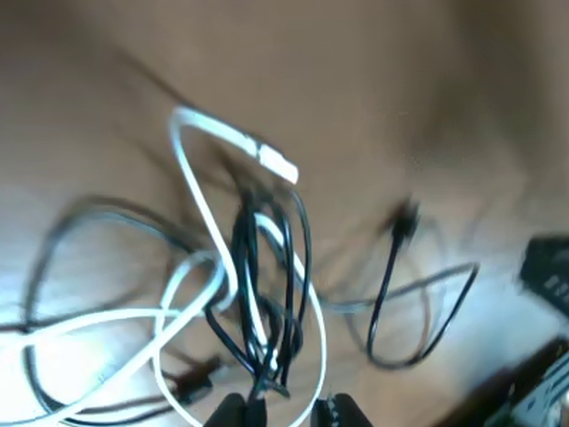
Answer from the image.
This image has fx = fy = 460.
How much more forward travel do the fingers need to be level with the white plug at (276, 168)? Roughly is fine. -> around 18 centimetres
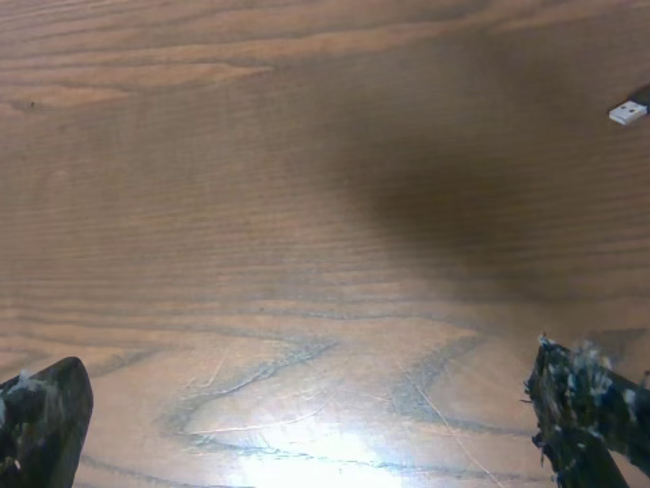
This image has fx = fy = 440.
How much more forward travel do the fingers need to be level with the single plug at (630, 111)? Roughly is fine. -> around 18 centimetres
